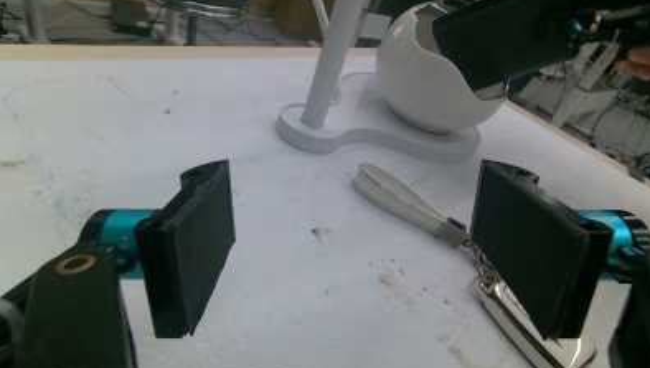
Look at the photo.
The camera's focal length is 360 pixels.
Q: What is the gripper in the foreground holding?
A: Nothing
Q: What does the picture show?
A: A gripper with two black-padded fingers is over a white tabletop with a pale strap attached to a shiny metallic object, near a white stand and a rounded white container, with another black gripper part at the upper right.
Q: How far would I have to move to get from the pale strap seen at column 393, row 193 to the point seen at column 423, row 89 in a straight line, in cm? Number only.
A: 11.7
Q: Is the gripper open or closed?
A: Open
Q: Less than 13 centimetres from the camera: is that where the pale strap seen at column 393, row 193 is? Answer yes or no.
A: No
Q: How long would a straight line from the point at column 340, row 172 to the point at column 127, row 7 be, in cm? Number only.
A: 222.2
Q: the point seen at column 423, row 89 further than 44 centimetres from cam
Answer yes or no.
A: No
